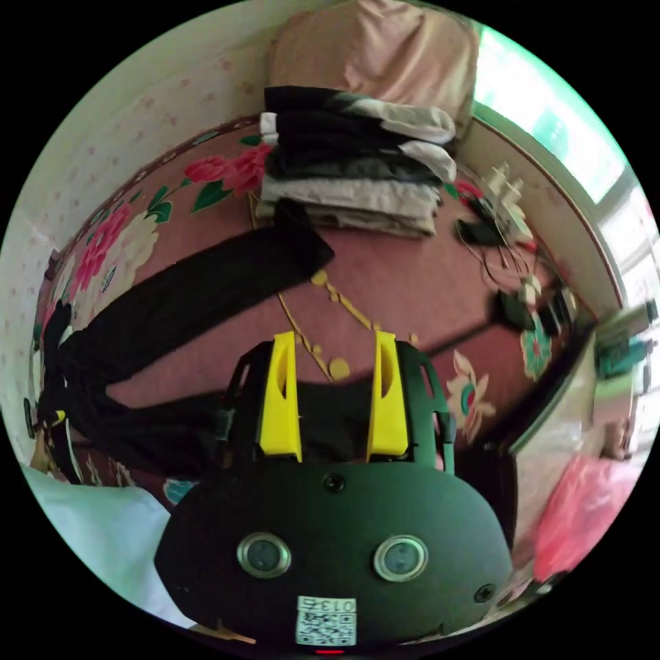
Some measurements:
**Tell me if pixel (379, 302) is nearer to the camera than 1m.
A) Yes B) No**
A)

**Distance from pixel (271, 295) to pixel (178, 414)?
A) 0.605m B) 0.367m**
B)

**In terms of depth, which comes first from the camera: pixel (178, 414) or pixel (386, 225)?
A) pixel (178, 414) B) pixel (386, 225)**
A)

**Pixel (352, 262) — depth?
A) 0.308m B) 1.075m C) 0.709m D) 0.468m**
D)

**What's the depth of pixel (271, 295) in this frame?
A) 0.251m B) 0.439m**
B)

